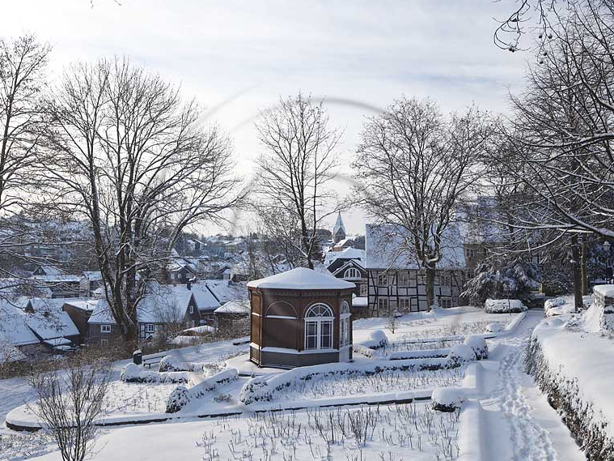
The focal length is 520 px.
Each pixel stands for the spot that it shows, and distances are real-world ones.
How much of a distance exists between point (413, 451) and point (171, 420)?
722 centimetres

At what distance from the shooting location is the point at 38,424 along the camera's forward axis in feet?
44.0

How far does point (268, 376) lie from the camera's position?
1643 centimetres

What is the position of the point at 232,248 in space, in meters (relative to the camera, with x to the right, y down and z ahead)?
(-8.34, 2.03, 59.15)

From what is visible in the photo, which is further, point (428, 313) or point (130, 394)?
point (428, 313)

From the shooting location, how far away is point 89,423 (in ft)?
27.8

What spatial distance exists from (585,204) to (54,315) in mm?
20792

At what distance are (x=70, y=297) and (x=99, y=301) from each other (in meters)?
12.2

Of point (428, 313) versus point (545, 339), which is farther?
point (428, 313)

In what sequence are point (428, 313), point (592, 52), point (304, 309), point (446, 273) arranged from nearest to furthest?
point (592, 52), point (304, 309), point (428, 313), point (446, 273)

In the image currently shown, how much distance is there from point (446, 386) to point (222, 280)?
44541 millimetres

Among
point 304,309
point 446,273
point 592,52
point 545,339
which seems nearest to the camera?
point 592,52

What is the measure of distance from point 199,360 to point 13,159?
10736mm

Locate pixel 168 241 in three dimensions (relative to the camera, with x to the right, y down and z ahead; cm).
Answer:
(-695, 59, 2660)

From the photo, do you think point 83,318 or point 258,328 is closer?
point 258,328

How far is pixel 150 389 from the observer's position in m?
17.0

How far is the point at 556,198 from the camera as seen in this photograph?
1544 centimetres

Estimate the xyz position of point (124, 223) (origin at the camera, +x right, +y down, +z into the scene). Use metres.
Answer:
(-8.58, -0.33, 25.02)

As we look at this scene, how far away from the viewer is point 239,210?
27608mm

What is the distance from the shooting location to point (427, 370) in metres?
17.6

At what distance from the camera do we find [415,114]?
109ft

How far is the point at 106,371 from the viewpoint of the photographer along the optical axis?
1473 centimetres

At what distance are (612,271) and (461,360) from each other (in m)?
28.6
